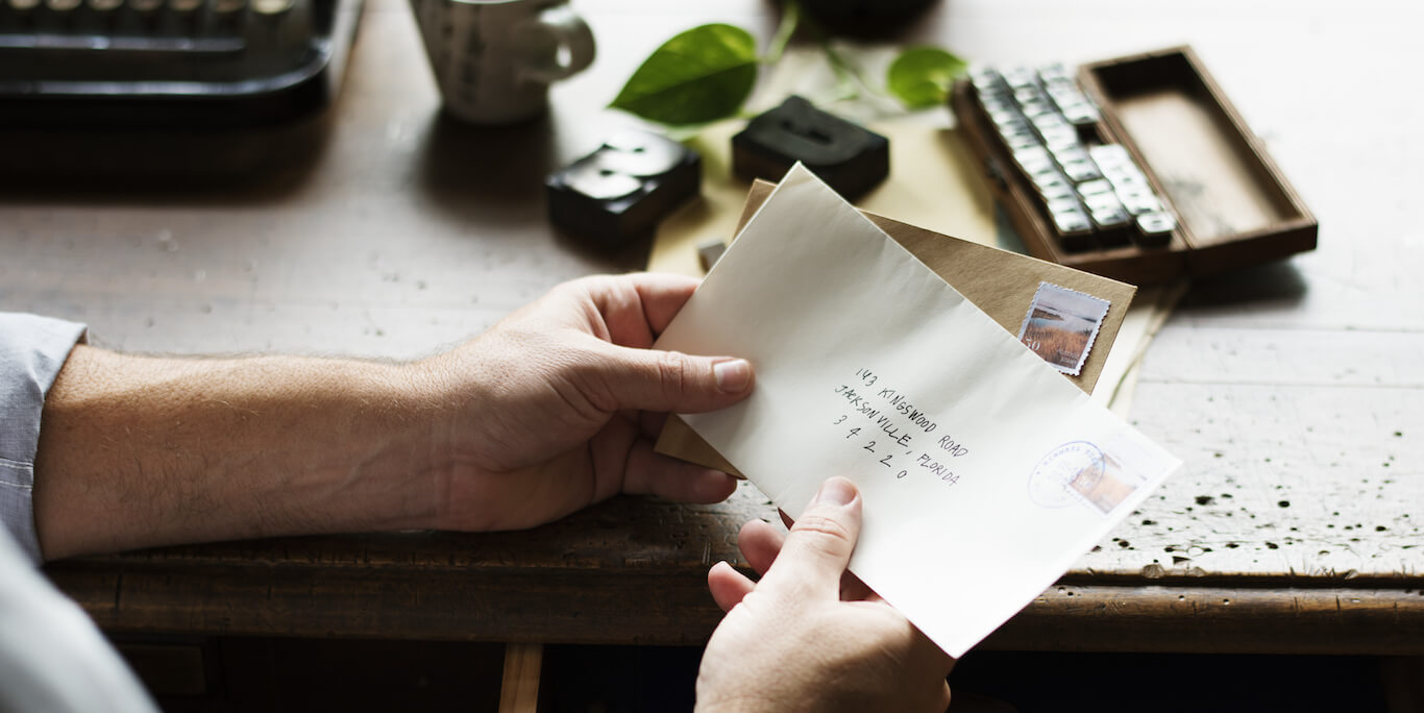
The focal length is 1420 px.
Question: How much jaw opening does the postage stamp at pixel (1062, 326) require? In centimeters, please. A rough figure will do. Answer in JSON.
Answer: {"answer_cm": 3}

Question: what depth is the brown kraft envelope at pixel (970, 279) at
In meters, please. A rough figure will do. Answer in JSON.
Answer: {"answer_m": 0.51}

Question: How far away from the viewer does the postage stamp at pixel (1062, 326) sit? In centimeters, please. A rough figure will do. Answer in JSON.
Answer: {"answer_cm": 49}

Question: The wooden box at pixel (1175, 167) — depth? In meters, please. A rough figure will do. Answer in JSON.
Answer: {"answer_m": 0.66}

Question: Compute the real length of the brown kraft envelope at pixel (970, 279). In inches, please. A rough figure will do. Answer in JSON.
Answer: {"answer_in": 7}

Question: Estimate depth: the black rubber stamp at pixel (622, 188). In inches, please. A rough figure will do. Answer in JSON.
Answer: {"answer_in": 25}

